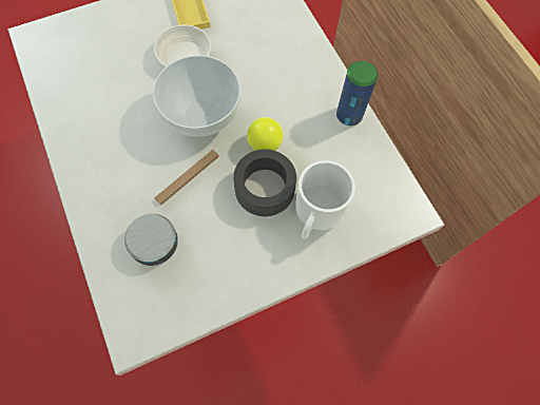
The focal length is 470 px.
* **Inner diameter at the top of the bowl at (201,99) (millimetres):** 152
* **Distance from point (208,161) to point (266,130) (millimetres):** 125
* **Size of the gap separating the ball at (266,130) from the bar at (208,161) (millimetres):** 61
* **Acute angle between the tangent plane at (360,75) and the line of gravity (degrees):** 89
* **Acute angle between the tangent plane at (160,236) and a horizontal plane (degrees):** 0
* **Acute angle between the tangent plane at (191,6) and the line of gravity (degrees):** 90
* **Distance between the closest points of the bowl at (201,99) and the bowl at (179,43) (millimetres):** 20
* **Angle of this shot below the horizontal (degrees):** 68
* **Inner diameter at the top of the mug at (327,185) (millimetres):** 83
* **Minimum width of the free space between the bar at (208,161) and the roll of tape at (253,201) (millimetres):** 53
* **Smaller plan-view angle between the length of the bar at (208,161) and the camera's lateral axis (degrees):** 45
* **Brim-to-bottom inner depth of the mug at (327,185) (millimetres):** 89
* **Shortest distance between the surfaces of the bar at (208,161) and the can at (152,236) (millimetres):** 27
